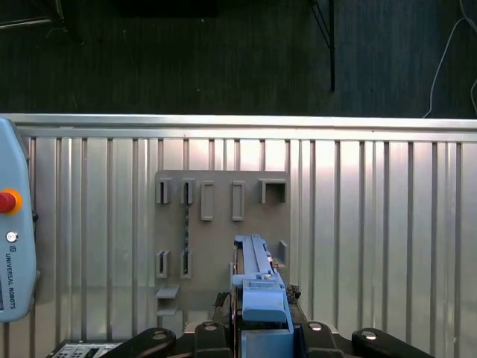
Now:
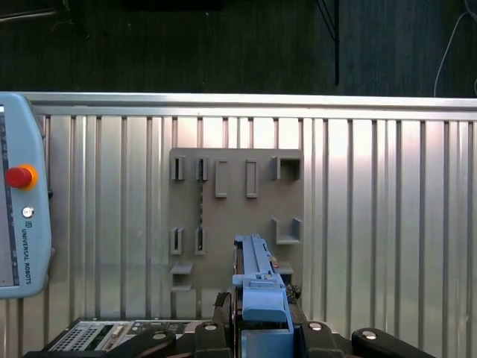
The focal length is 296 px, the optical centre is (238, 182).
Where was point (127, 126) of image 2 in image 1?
[112, 148]
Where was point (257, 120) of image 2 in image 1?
[243, 142]
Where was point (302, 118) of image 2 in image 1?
[289, 140]
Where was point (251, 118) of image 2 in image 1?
[237, 140]
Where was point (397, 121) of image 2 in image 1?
[385, 142]
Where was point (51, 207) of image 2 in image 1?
[37, 230]
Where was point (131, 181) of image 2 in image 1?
[117, 203]
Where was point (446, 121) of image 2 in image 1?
[434, 142]
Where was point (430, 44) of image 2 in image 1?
[426, 50]
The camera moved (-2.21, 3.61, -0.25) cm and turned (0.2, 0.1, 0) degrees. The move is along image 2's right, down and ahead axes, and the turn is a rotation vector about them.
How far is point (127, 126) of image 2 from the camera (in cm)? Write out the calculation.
Same point in image 1: (112, 148)
Lens distortion: small
With the camera's turn undone = (112, 148) rotated by (-0.2, -0.1, 0) degrees = (111, 149)
Shift in y = 149 − 126 = 23 px
Pixels from centre = 149 − 182 = -33 px
Depth = (focal length × move down − pixels from centre × move ahead) ÷ shift = (296 × 3.61 − (-33) × (-0.25)) ÷ 23 = (1068.56 − 8.25) ÷ 23 = 1060.31 ÷ 23 = 46.1 cm
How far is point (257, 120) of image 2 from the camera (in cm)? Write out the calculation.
Same point in image 1: (243, 142)
Lens distortion: small
With the camera's turn undone = (243, 142) rotated by (-0.2, -0.1, 0) degrees = (242, 143)
Shift in y = 143 − 120 = 23 px
Pixels from centre = 143 − 182 = -39 px
Depth = (focal length × move down − pixels from centre × move ahead) ÷ shift = (296 × 3.61 − (-39) × (-0.25)) ÷ 23 = (1068.56 − 9.75) ÷ 23 = 1058.81 ÷ 23 = 46.0 cm
